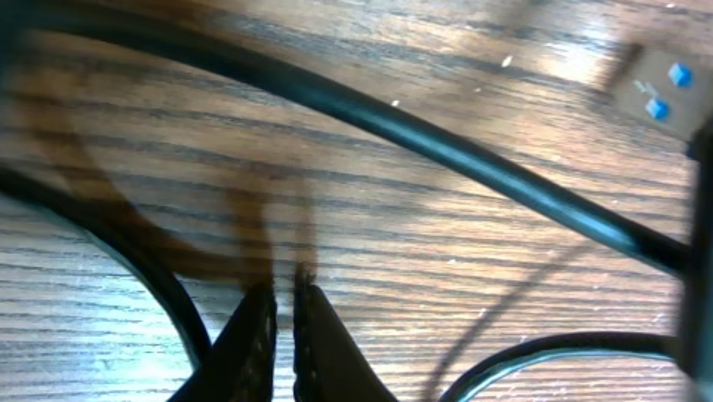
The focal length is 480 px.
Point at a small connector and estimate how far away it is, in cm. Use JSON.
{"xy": [667, 91], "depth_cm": 8.8}
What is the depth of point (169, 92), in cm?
6.9
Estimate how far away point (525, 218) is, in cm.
9.9
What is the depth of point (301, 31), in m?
0.07
